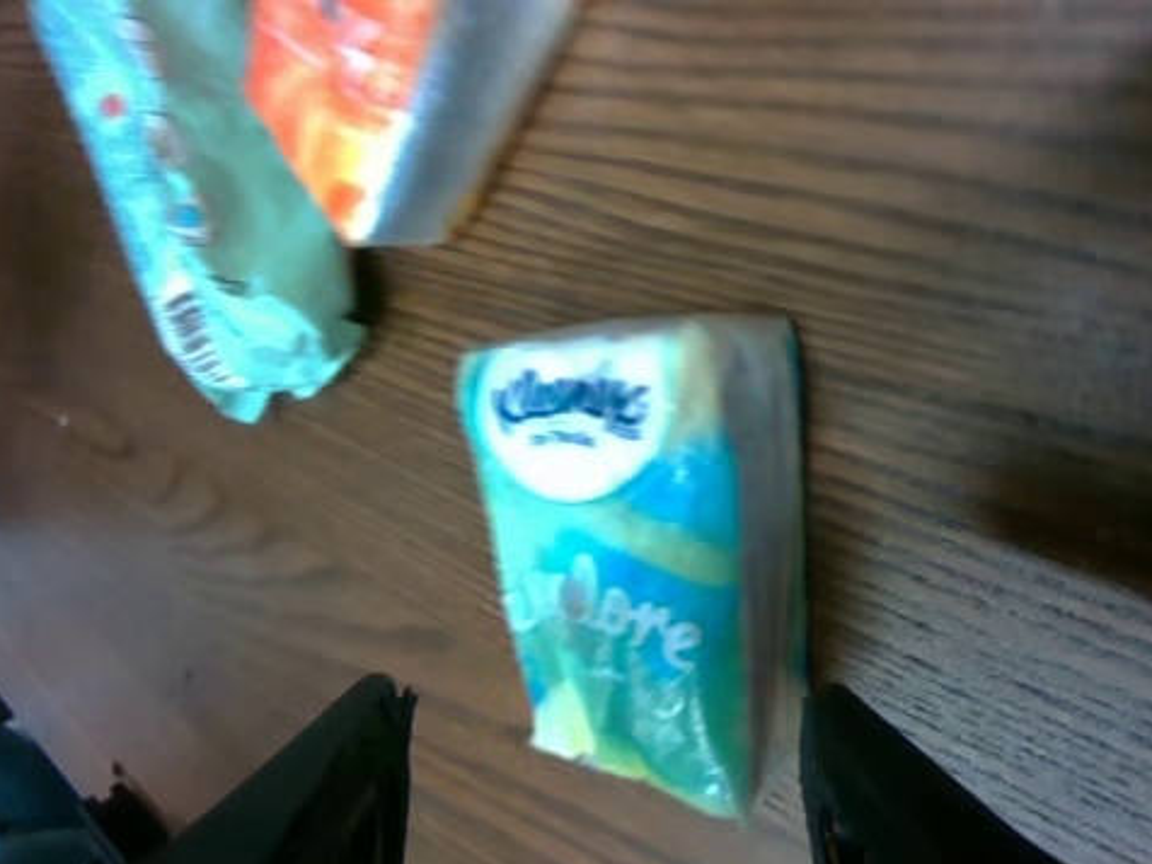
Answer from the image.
**Question:** Along its longest axis, how long is the teal packet at (628, 415) (inches)?
**Answer:** 2.8

**Question:** How wide must the gripper open to fit around the teal packet at (628, 415) (inches)?
**Answer:** 2.0

**Question:** What's the z-distance of the teal packet at (628, 415) from the camera (inches)?
**Answer:** 4.4

**Question:** gripper aperture needed for the white label at (574, 402) (inches)?
**Answer:** 0.9

**Question:** So how far away from us is the white label at (574, 402) in this picture (inches)?
**Answer:** 4.6

